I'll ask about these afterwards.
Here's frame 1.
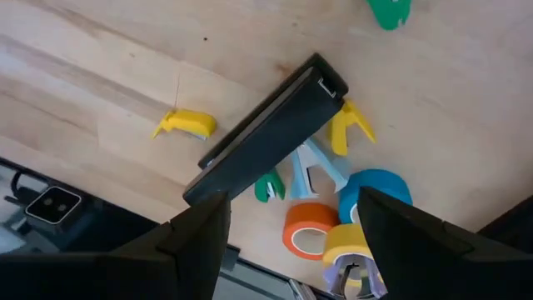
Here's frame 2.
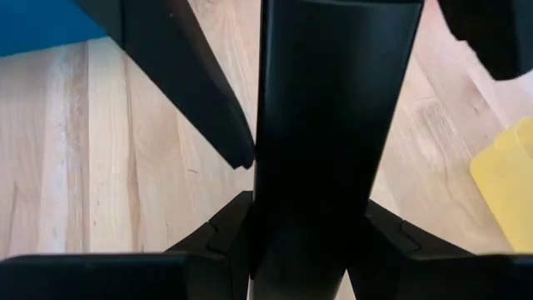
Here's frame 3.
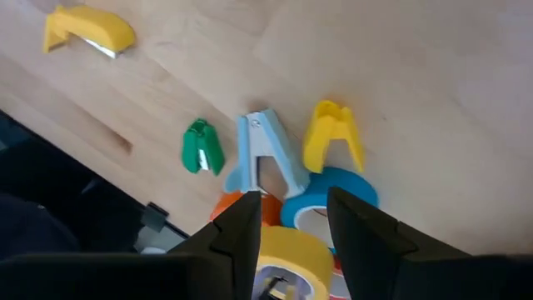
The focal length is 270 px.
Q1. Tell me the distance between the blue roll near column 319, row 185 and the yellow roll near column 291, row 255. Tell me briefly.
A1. Close to 0.050 m.

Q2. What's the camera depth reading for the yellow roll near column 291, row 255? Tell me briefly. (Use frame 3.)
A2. Roughly 0.173 m.

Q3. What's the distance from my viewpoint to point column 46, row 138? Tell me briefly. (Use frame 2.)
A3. Somewhere near 0.285 m.

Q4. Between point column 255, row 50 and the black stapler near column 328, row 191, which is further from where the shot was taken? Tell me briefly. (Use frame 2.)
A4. That would be point column 255, row 50.

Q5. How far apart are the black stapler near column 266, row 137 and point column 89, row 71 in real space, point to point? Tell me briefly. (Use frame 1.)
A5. I get 0.181 m.

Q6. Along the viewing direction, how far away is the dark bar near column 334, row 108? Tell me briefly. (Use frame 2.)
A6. About 0.059 m from the camera.

